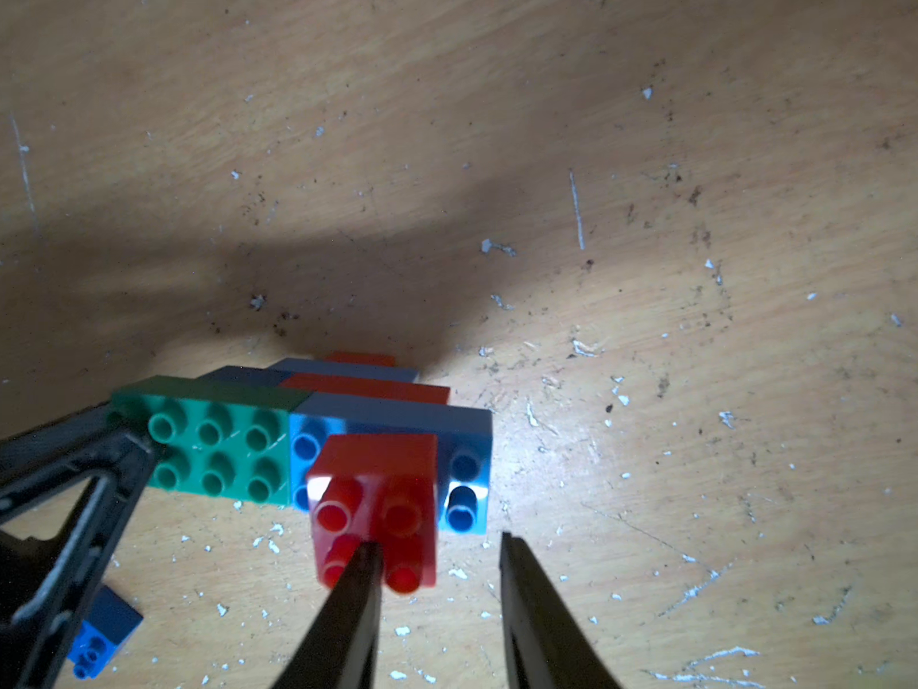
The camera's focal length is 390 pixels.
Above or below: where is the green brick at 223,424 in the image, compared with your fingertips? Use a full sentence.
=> In the image, the green brick at 223,424 is above the fingertips.
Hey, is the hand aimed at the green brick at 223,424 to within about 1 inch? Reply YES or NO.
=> NO
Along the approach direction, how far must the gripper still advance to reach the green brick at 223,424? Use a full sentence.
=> Counting only the direction the gripper points, the green brick at 223,424 is ahead of the jaw tips by 3.2 centimetres.
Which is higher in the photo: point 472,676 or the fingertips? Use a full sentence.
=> In the photo, the fingertips appear higher than point 472,676.
